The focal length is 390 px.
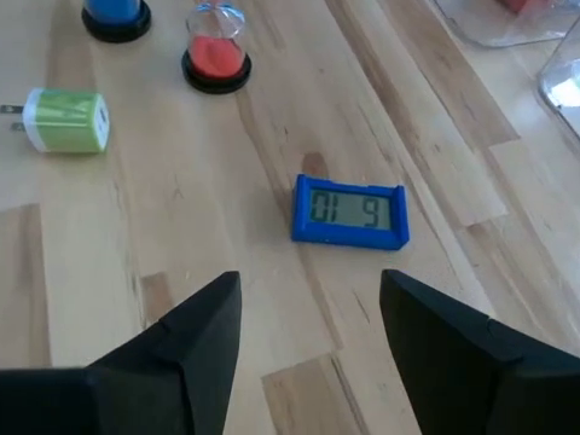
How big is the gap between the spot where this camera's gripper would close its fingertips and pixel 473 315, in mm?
43

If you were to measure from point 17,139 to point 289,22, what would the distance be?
0.204 metres

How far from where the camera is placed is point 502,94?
293mm

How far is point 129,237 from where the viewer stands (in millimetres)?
204

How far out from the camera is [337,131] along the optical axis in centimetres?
25.6

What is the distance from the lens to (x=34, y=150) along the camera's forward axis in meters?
0.219

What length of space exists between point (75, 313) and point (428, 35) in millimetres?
314

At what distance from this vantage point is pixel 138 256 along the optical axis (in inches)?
7.89

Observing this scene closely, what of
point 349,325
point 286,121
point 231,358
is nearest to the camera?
point 231,358

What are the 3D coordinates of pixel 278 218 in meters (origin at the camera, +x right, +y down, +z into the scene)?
(-0.007, 0.000, 0.222)

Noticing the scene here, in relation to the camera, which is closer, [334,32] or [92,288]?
[92,288]

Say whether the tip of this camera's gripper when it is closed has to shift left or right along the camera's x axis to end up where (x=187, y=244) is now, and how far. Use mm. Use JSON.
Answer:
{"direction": "left", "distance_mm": 62}

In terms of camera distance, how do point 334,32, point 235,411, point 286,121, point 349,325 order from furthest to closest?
point 334,32
point 286,121
point 349,325
point 235,411

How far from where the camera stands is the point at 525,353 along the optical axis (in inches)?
2.46

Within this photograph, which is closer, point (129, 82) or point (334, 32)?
point (129, 82)

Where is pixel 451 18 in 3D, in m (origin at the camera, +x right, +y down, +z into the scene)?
(0.134, -0.165, 0.326)

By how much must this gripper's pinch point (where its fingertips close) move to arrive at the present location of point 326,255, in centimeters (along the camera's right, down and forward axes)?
(1.2, 0.2, 10.6)

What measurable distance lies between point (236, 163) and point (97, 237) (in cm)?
8.7

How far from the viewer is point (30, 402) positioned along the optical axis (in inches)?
1.36

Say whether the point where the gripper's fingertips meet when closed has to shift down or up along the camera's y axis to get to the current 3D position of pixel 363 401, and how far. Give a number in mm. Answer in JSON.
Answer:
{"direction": "down", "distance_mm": 69}

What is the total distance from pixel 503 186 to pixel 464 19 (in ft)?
0.534

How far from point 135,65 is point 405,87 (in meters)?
0.188

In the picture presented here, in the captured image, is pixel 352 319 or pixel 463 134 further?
pixel 463 134

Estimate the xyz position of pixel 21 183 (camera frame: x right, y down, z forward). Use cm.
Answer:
(-14.8, -1.9, 20.9)

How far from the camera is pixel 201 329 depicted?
70 mm

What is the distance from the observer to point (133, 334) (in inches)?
7.22

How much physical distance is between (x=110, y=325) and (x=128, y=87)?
0.152 metres
